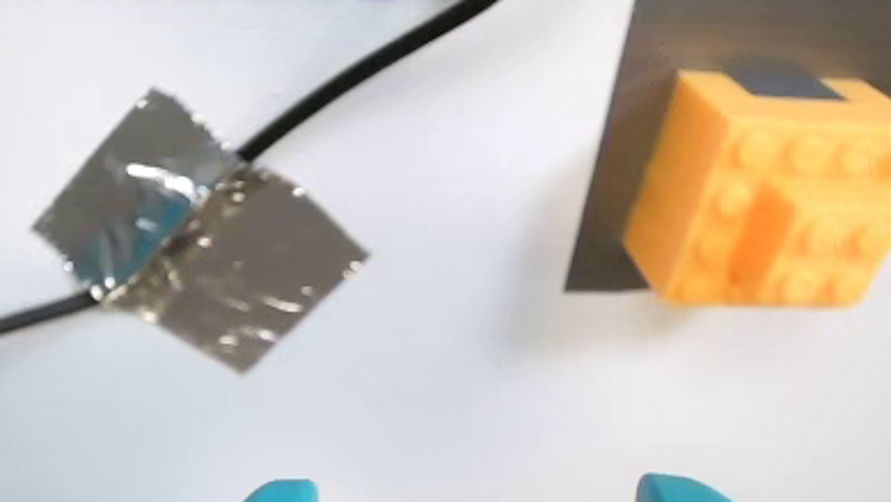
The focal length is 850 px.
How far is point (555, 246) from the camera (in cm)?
14.4
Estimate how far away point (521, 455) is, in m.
0.175
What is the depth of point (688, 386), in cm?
16.9
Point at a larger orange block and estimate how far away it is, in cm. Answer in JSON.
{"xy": [770, 205], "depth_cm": 11.5}
